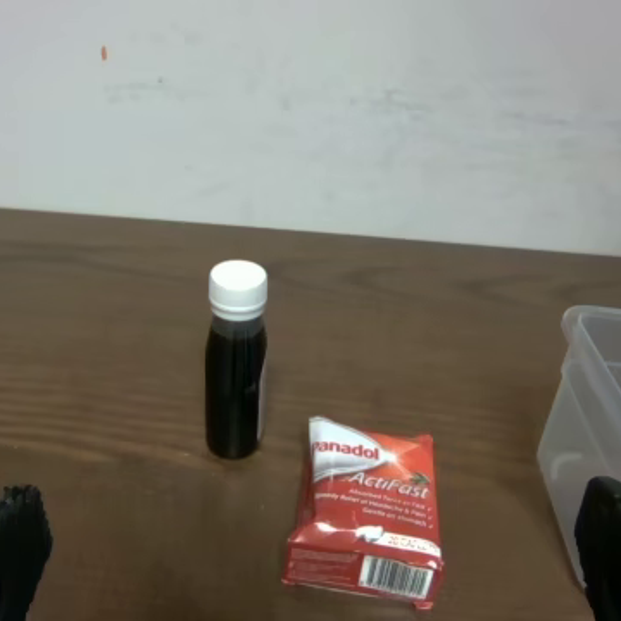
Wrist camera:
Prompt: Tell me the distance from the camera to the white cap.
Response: The white cap is at a depth of 28.1 cm.

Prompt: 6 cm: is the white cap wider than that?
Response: Nope

